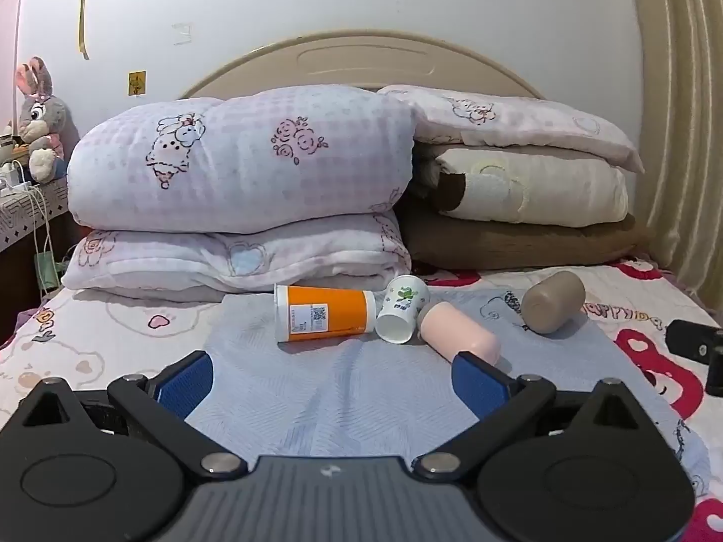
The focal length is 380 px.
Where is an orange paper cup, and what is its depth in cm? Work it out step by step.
Location: (308, 313)
Edge pixels: (275, 313), (376, 313)
Apparent size = 376 - 275 = 101 px
Actual size ~ 13.9 cm
Depth = focal length * actual size / apparent size = 380 * 13.9 / 101 = 52.3 cm
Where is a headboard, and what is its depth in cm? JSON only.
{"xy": [361, 58], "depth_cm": 98.9}
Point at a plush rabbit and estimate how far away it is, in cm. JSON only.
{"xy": [43, 114], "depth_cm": 98.7}
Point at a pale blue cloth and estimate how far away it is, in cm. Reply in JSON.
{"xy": [364, 395], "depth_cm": 42.3}
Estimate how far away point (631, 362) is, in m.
0.405
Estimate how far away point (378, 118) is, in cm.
56.7
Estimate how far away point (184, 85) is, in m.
1.111
